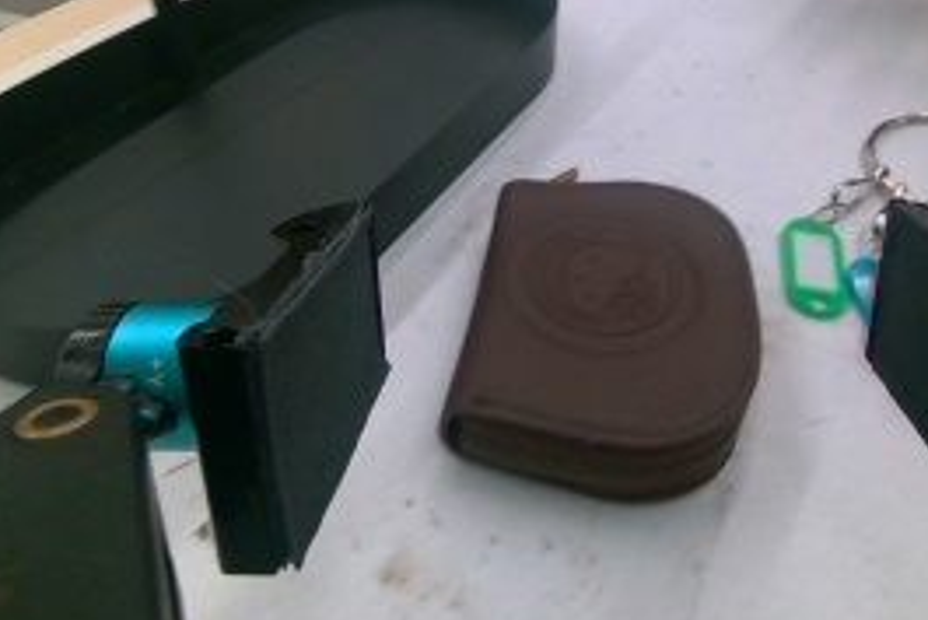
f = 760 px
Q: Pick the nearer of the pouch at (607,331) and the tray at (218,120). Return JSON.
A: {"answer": "pouch"}
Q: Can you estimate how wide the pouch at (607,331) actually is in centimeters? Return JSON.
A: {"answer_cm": 8.2}
